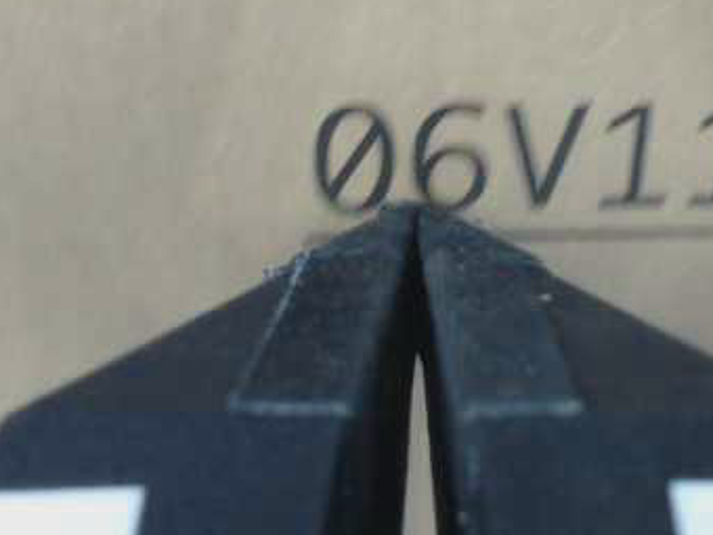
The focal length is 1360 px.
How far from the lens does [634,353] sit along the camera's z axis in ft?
0.350

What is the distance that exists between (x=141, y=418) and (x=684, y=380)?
0.130ft

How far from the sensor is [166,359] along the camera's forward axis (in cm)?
10.8

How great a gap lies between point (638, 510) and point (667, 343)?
30mm

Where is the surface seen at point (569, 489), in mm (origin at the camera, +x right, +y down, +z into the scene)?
(13, 14, 85)

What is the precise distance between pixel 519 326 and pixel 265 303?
0.077 feet

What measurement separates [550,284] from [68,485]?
0.054 metres

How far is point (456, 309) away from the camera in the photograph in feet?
0.397

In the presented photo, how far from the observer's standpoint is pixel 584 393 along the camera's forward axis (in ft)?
0.329

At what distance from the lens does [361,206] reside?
0.545 feet

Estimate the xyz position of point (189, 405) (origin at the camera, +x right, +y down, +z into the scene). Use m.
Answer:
(-0.012, 0.010, 0.101)

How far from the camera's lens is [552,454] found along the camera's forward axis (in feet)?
0.292

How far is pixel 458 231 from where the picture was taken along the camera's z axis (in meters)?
0.146

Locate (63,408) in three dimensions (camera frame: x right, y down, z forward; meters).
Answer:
(-0.021, 0.010, 0.101)

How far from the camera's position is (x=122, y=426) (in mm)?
95

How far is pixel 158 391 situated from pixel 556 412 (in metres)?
0.029

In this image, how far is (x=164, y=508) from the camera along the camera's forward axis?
0.085 metres
